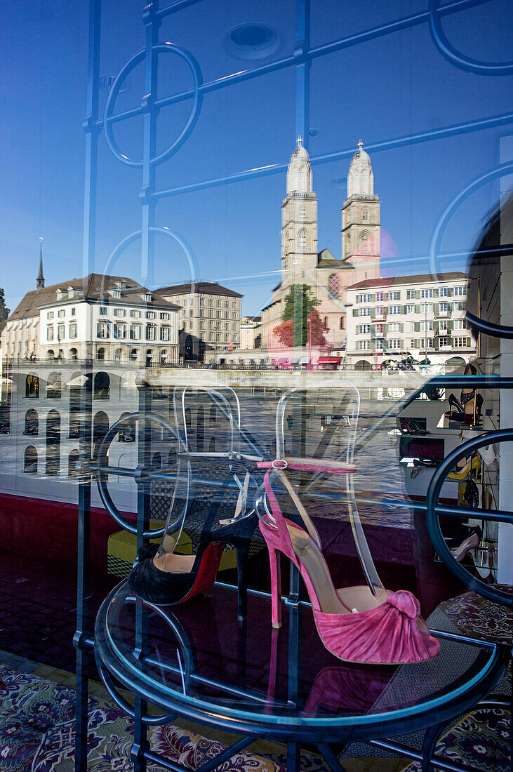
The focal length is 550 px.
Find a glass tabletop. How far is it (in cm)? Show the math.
Pixel: (280, 669)
Endpoints: (95, 645), (483, 694)
Apparent size = √((483 - 95)² + (694 - 645)²) = 391 px
Physical size ≈ 34.5 cm
Distance = focal length × physical size / apparent size = 550 × 34.5 / 391 = 48.5 cm
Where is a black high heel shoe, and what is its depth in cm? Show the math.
Pixel: (202, 566)
Endpoints: (139, 596), (253, 510)
Apparent size = √((253 - 139)² + (596 - 510)²) = 143 px
Physical size ≈ 15.5 cm
Distance = focal length × physical size / apparent size = 550 × 15.5 / 143 = 59.6 cm
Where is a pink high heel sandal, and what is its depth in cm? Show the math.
Pixel: (346, 607)
Endpoints: (259, 463), (399, 662)
Apparent size = √((399 - 259)² + (662 - 463)²) = 243 px
Physical size ≈ 22.9 cm
Distance = focal length × physical size / apparent size = 550 × 22.9 / 243 = 51.8 cm
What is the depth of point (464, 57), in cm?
72.8
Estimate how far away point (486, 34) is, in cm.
76.8
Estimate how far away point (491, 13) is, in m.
0.780
